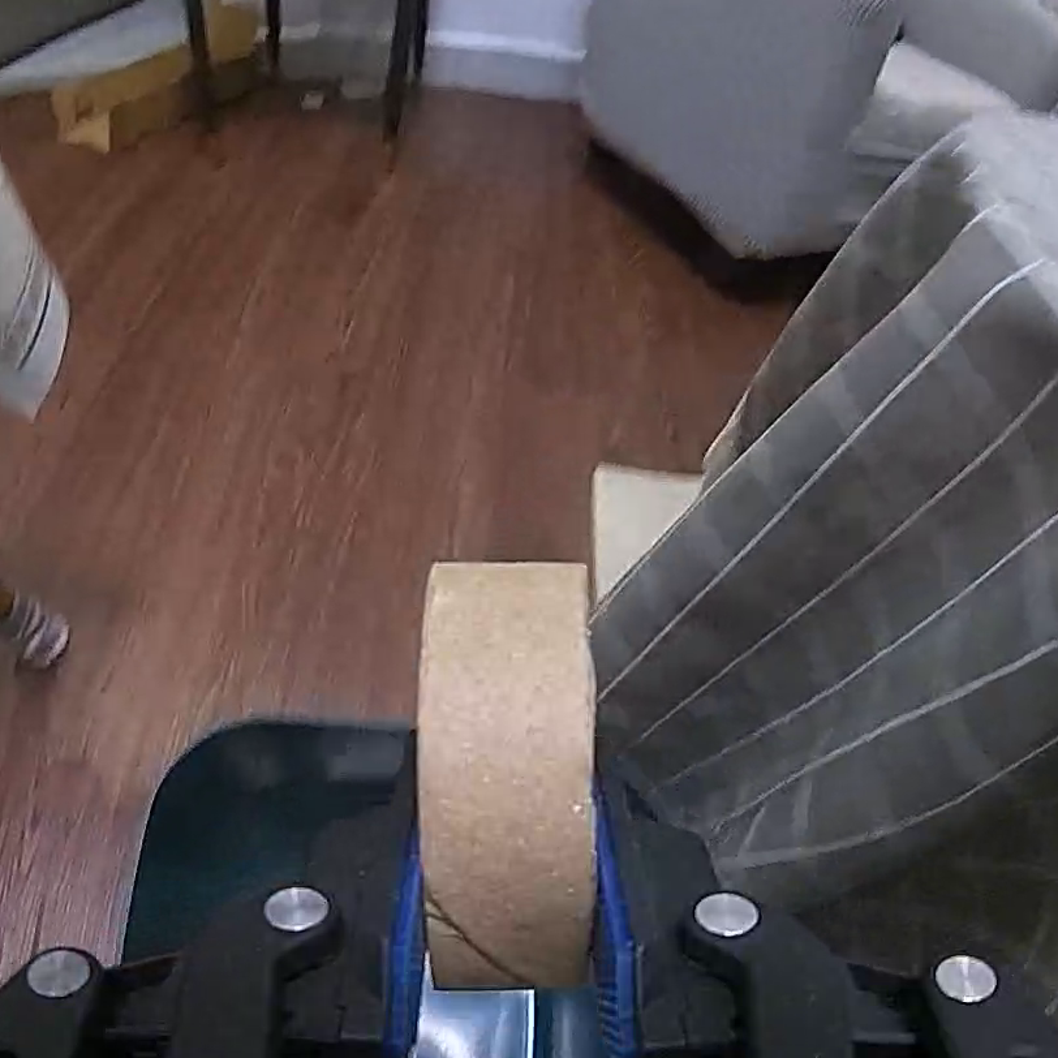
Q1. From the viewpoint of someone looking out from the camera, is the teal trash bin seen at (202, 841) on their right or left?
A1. left

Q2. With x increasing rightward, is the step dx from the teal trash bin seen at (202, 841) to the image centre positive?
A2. yes

